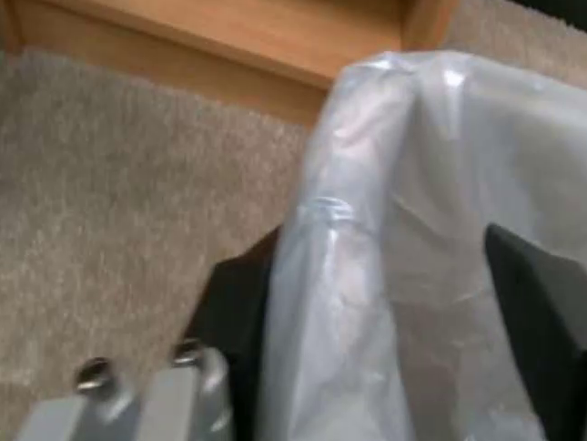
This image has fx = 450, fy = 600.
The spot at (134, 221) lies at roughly 0.408 m from the camera.
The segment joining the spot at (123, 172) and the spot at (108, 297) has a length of 0.093 m.
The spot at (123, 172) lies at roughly 0.426 m from the camera.
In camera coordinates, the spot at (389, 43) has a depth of 0.467 m.
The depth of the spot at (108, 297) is 0.378 m.
